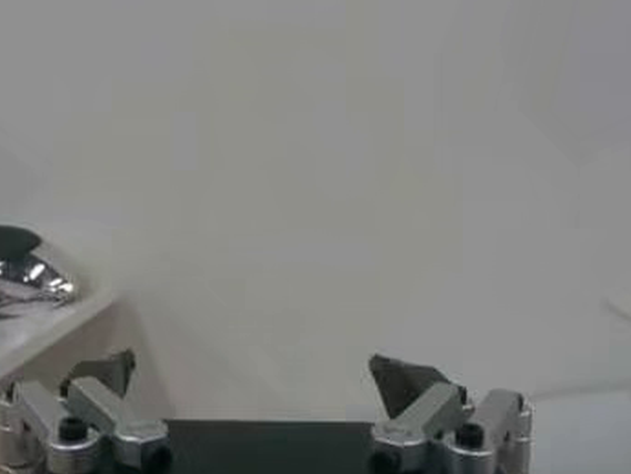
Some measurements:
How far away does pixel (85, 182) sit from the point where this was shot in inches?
28.7
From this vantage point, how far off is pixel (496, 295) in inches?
27.5
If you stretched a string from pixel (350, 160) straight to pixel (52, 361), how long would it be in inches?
18.0
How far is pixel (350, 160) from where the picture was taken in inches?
27.5
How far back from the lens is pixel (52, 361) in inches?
29.4
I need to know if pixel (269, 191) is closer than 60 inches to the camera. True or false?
True
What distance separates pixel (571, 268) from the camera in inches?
27.2
